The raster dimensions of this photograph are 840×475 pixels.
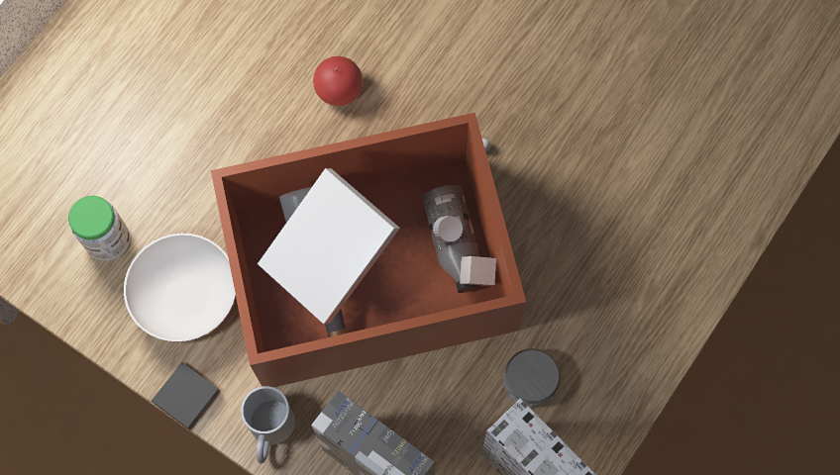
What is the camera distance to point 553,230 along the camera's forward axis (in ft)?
7.034

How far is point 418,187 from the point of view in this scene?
2164mm

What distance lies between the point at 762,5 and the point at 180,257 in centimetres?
104.1

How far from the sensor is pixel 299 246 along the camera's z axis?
1.961 m

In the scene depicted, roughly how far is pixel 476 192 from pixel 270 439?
1.613 ft

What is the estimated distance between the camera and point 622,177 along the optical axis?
2171 mm

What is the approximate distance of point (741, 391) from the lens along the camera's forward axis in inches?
109.19

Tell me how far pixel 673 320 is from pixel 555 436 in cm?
36.1

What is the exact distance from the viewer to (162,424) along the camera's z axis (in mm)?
2759

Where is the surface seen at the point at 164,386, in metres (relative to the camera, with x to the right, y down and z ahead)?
(-0.384, 0.225, 2.049)

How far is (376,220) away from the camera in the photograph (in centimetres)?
191.6

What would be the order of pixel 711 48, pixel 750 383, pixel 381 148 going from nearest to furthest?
1. pixel 381 148
2. pixel 711 48
3. pixel 750 383

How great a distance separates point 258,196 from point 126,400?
0.855 m

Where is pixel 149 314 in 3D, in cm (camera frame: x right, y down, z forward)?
(-41.6, 11.8, 208.8)

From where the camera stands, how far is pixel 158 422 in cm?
276.0

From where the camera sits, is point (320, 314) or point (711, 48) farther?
point (711, 48)

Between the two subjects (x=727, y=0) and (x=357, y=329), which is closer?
(x=357, y=329)
